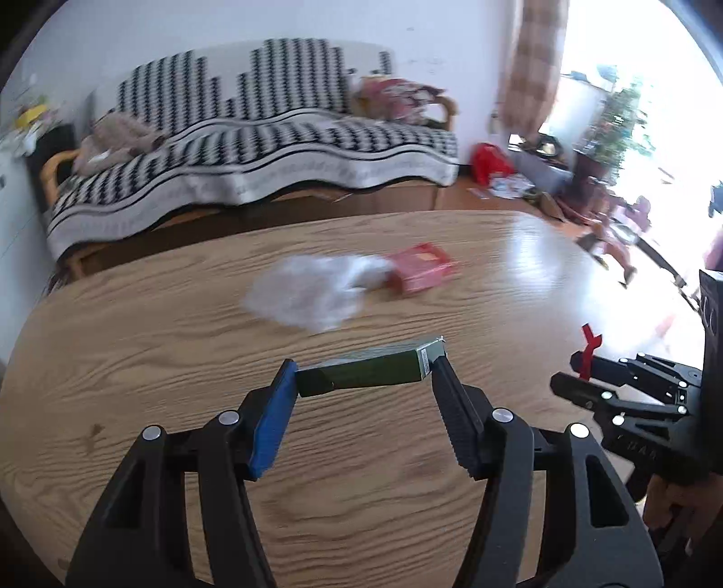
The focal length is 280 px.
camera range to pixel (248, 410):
78 mm
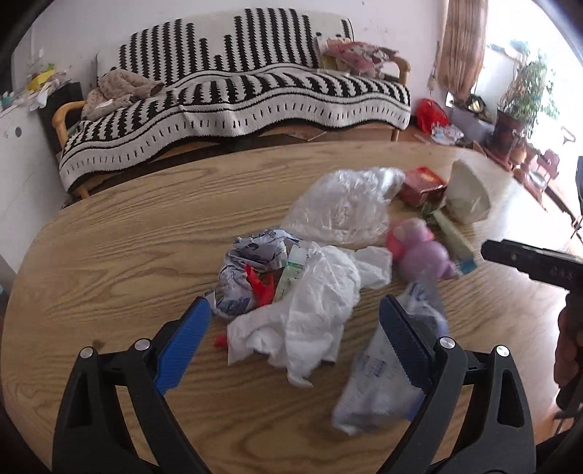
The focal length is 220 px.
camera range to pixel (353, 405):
96 mm
